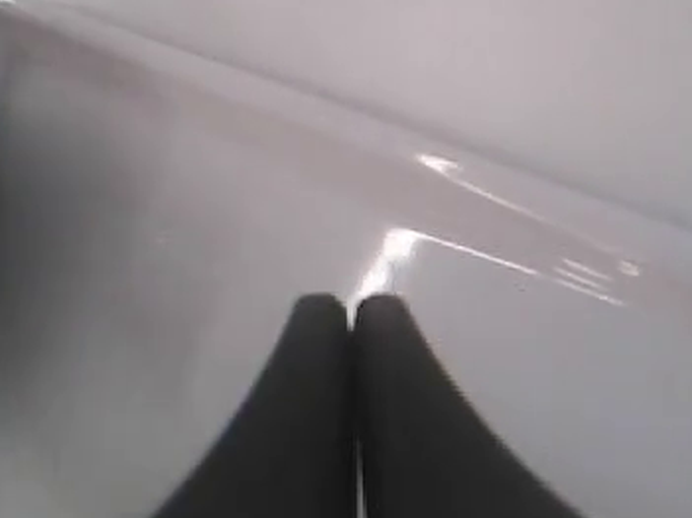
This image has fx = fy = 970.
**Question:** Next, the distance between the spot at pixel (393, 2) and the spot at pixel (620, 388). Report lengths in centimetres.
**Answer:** Looks like 9.2 cm.

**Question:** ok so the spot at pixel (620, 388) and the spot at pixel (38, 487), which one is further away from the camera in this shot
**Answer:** My answer is the spot at pixel (38, 487).

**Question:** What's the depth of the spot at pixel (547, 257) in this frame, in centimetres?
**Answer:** The camera is 19.1 cm from the spot at pixel (547, 257).

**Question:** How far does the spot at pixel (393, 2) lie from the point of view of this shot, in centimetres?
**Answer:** Roughly 20.7 cm.

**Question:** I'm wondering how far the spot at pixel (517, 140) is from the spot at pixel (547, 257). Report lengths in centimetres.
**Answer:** Around 2.4 cm, point to point.

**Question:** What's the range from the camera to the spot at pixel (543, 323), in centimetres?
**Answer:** Looks like 19.2 cm.

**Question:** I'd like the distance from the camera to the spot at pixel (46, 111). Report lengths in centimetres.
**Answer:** Around 27.1 cm.

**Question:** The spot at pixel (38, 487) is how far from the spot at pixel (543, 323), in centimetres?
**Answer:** 15.4 cm

